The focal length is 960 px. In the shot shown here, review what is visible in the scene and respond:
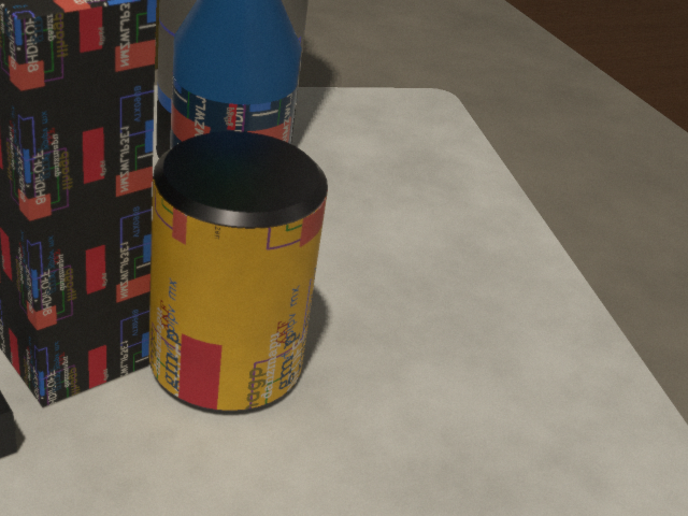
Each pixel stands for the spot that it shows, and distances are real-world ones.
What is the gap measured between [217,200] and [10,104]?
0.086m

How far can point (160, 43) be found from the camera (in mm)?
571

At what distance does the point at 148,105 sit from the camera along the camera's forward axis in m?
0.376

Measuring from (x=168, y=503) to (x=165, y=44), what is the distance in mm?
285

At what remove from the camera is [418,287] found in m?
0.540

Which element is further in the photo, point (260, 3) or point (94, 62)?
point (260, 3)

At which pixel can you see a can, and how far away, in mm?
(232, 268), 389 mm

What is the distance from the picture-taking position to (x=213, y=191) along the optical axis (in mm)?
388

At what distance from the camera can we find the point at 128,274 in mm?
418

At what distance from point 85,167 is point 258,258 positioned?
7.7 centimetres

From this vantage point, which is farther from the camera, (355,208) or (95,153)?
(355,208)

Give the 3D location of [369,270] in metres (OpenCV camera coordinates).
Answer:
(0.014, 0.007, 0.547)

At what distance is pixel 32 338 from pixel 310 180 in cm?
13.7

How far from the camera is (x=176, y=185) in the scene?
0.388 meters

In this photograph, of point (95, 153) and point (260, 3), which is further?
point (260, 3)

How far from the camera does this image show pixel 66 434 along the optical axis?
41.7cm

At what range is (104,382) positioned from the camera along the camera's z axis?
0.444m

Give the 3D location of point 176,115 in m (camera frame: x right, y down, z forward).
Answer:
(-0.084, -0.072, 0.481)
